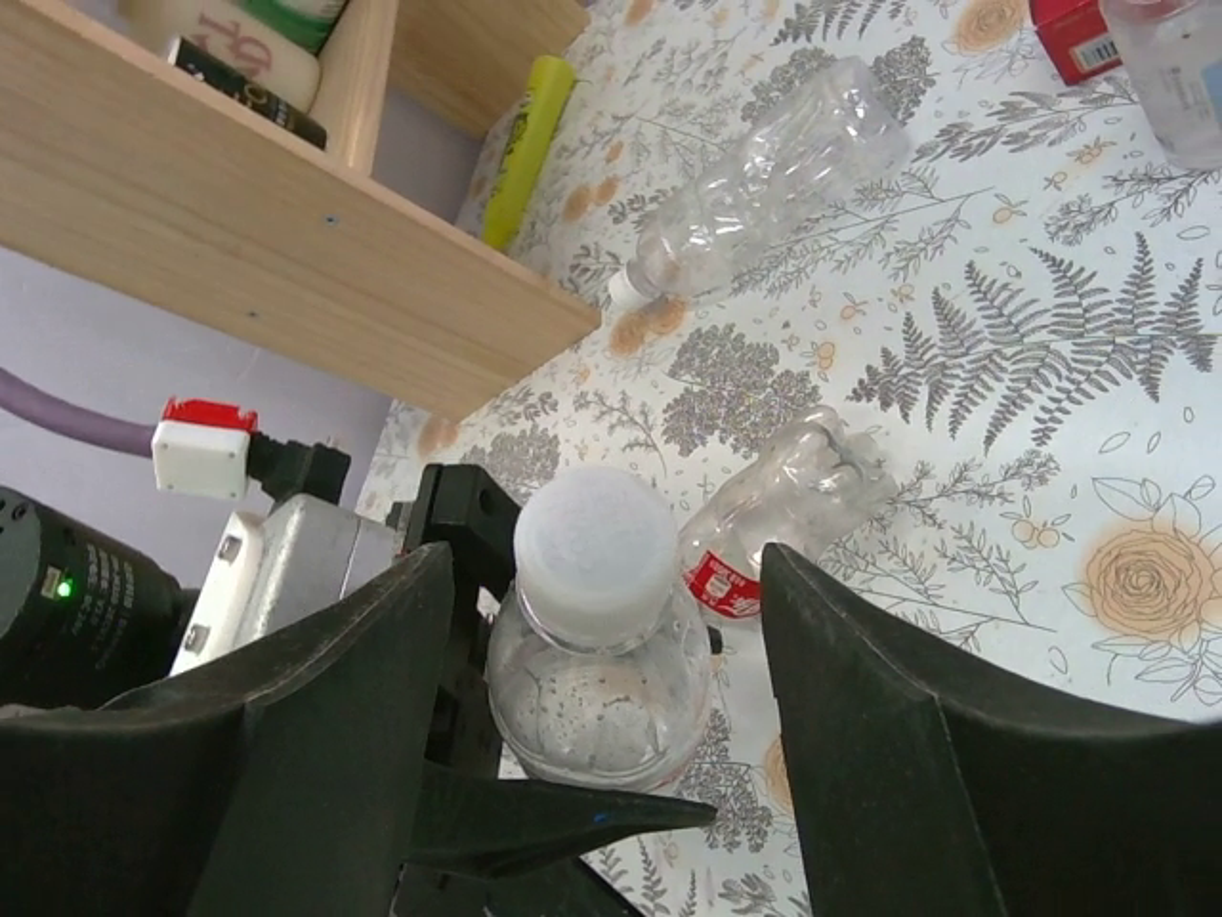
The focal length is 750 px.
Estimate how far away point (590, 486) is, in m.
0.149
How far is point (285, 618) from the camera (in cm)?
14.4
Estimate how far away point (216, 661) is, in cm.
8.9
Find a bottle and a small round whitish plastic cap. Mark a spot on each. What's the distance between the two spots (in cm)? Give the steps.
Bottle: at (829, 138), depth: about 42.7 cm
Small round whitish plastic cap: at (596, 535), depth: about 14.4 cm
Difference across the image: about 23.8 cm
Depth difference = 42.7 - 14.4 = 28.3 cm
Total distance = sqrt(difference across the image^2 + depth difference^2) = sqrt(23.8^2 + 28.3^2) = 37.0 cm
